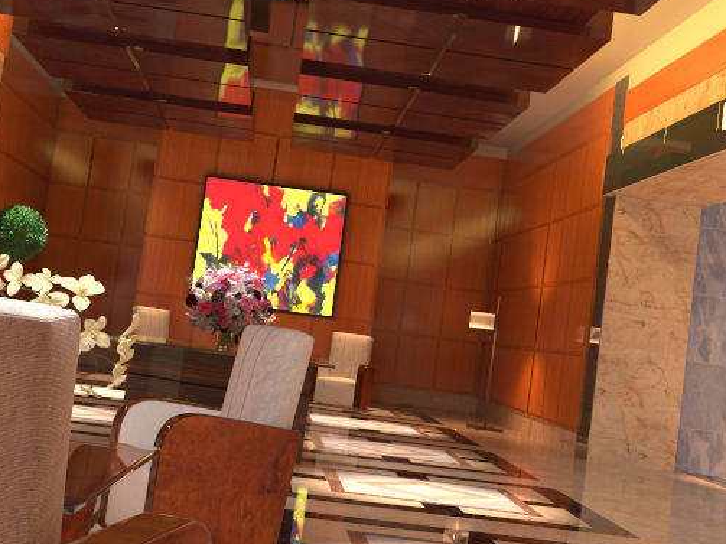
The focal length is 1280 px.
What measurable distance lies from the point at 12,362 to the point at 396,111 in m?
11.2

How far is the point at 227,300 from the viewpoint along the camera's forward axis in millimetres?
9282

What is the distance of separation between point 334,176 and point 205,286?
28.0 ft

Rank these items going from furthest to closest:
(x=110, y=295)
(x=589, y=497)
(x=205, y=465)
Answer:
(x=110, y=295)
(x=589, y=497)
(x=205, y=465)

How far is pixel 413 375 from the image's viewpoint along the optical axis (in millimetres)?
19842

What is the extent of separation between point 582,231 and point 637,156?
2167 millimetres

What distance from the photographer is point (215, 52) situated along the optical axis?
38.4ft

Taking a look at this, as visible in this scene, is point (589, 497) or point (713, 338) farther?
point (713, 338)

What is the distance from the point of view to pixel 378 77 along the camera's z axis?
11.8 metres

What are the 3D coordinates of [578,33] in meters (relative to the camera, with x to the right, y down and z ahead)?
(1.53, -1.70, 9.01)

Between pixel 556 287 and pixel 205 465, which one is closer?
pixel 205 465

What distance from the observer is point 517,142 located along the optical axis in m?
19.4

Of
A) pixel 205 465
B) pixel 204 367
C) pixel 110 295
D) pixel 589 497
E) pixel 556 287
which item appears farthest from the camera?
pixel 110 295

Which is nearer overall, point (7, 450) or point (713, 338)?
point (7, 450)

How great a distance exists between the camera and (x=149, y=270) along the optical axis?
1743cm

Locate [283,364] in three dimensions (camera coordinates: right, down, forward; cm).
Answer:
(-32, 37, 519)

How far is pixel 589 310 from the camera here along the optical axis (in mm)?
13579

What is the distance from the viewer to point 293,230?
17.5 metres

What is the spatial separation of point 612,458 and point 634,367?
945 mm

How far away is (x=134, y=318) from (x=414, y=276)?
53.2 feet

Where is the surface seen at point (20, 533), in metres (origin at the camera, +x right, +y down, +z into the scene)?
(-0.53, 0.41, 2.03)

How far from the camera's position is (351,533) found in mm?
6426

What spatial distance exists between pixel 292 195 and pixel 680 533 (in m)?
10.2
